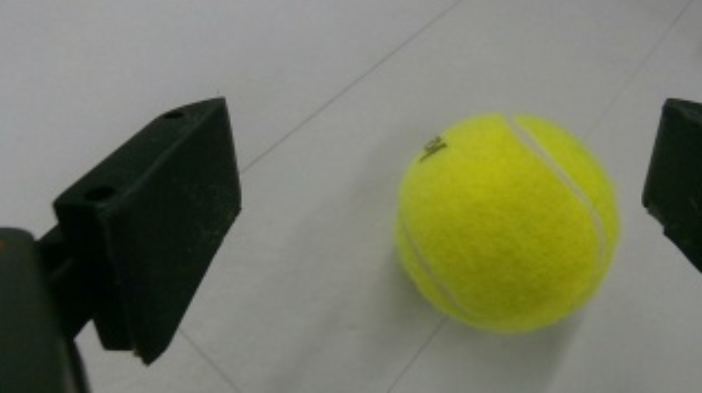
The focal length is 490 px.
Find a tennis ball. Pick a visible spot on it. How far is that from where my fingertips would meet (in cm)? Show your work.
Where the fingertips would meet: at (432, 144), depth: about 10.8 cm
Tennis ball: at (508, 219), depth: about 12.2 cm
Ahead = object depth - fingertip depth = 12.2 - 10.8 = 1.4 cm
Right of the fingertips: about 2.0 cm
Down from the fingertips: about 1.8 cm
Distance = sqrt(ahead^2 + right^2 + down^2) = sqrt(1.4^2 + 2.0^2 + 1.8^2) = 3.0 cm
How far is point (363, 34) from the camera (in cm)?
22.9
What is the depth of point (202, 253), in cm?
8.2
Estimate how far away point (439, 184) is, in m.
0.132
